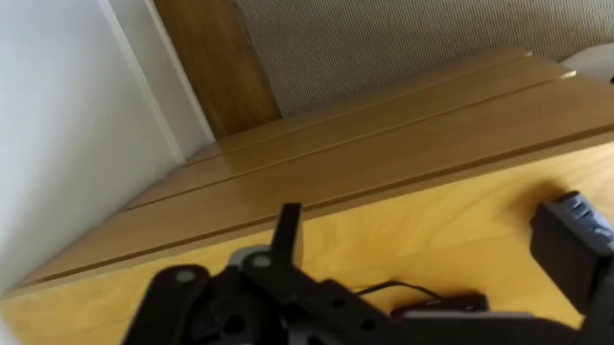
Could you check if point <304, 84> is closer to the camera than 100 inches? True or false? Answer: True
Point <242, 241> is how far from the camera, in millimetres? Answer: 460 millimetres or so.
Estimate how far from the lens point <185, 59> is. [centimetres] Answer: About 124.1 centimetres from the camera.
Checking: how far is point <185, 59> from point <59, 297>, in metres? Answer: Best guess: 0.842 metres.
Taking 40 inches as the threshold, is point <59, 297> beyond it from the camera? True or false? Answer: False
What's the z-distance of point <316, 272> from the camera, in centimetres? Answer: It's 45.6 centimetres away.
